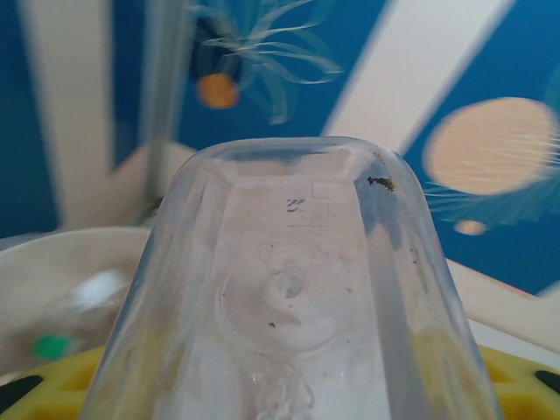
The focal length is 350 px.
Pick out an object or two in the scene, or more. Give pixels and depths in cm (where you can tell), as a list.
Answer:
- clear bottle (289, 289)
- bin (79, 234): 27.7 cm

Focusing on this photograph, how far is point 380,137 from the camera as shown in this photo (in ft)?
1.78

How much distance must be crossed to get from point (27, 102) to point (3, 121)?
1.18 inches

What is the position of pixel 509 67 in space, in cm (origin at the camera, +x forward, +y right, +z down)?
(44.2, 29.8, -18.4)

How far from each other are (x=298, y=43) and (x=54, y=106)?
0.32 meters

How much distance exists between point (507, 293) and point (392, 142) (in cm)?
43.1

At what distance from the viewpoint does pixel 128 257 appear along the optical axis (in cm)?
30.1

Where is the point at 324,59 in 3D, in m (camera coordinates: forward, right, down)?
(0.487, 0.062, -0.212)

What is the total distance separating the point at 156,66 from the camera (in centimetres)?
51.7

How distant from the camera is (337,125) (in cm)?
54.6

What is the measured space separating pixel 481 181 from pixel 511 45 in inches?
8.18

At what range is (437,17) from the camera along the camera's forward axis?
0.42 m

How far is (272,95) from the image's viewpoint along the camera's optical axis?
0.54m

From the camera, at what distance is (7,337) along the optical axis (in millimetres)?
278

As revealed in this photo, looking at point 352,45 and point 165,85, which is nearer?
point 352,45

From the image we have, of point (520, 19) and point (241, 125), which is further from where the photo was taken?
point (241, 125)

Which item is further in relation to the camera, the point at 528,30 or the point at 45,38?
the point at 528,30

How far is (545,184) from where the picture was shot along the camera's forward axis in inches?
20.99
